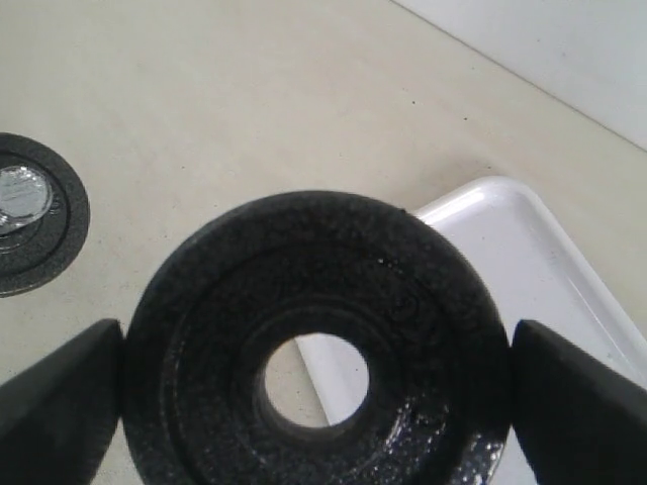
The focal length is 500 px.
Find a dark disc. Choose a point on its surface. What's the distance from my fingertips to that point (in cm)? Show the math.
Where the fingertips would meet: at (319, 353), depth: about 12.0 cm
Dark disc: at (347, 267), depth: about 9.7 cm
Ahead = object depth - fingertip depth = 9.7 - 12.0 = -2.3 cm
Right of the fingertips: about 0.6 cm
Down from the fingertips: about -2.3 cm
Total distance = sqrt(ahead^2 + right^2 + down^2) = sqrt((-2.3)^2 + 0.6^2 + (-2.3)^2) = 3.3 cm
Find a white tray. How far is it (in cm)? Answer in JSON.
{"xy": [536, 273], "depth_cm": 34.7}
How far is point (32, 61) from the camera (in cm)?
59.3
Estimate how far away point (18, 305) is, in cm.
46.1
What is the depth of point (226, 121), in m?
0.48
